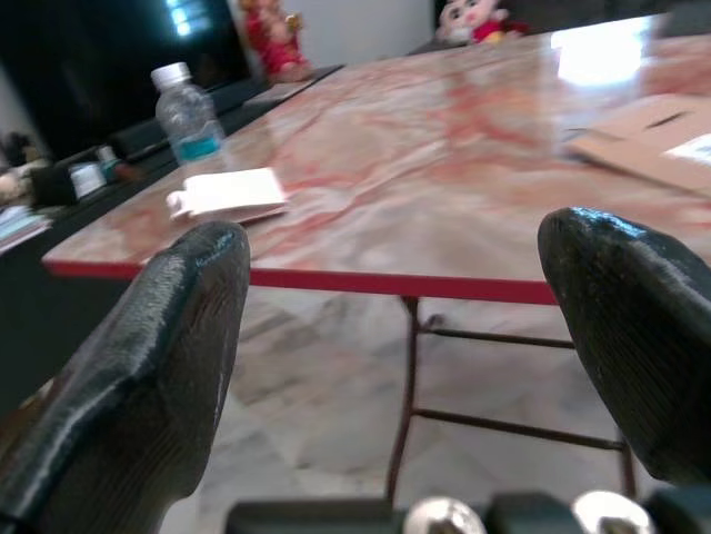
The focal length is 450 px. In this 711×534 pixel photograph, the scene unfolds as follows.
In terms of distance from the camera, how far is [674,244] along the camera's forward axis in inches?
2.76

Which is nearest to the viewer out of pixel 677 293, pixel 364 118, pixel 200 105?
pixel 677 293

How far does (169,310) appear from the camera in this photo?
62mm

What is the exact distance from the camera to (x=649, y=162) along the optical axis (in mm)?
354

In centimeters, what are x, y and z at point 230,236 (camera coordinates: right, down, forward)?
(-2.3, -0.4, 8.6)

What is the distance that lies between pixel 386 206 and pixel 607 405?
33.7 cm

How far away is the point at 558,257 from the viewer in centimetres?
9.2

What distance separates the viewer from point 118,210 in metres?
0.560

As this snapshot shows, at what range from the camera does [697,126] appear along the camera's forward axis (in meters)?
0.385

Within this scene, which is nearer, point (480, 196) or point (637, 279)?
point (637, 279)

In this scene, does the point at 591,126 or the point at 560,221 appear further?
the point at 591,126

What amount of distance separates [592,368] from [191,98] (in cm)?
50.0

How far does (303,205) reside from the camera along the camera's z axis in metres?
0.450

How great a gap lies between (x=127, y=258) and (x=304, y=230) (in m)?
0.182

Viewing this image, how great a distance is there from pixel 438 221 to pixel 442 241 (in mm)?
32

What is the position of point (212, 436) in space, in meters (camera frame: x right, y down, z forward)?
(-0.024, 0.030, 0.076)

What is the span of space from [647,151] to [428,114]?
1.008ft

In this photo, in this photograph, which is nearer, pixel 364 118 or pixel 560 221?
pixel 560 221

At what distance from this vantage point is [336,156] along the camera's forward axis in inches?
21.83

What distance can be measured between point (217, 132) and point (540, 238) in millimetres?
474

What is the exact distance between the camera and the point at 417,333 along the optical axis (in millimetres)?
868

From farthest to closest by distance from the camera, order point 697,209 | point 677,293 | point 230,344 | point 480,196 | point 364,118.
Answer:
1. point 364,118
2. point 480,196
3. point 697,209
4. point 230,344
5. point 677,293

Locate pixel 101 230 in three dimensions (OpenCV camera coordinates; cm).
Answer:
(-29.1, -3.3, 52.0)
